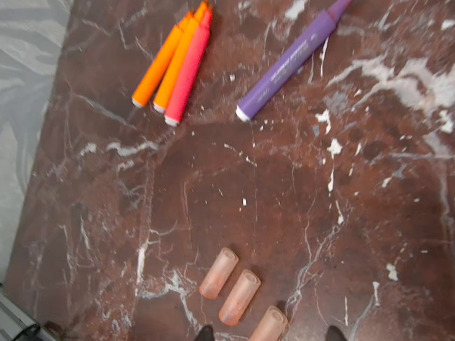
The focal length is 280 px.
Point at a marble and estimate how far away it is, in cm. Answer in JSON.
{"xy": [366, 195], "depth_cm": 17.8}
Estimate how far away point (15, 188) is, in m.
0.562
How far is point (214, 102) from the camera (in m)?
0.275
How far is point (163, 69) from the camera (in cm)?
32.6
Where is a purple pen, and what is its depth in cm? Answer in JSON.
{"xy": [316, 34], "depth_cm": 20.9}
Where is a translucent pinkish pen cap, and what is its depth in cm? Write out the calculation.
Position in the image: (247, 286)
Edges: (224, 323), (253, 273)
Size in the image = √((253 − 224)² + (323 − 273)²) = 58 px
Physical size ≈ 3.9 cm
Depth = focal length × physical size ÷ size in the image = 280 × 3.9 ÷ 58 = 18.8 cm
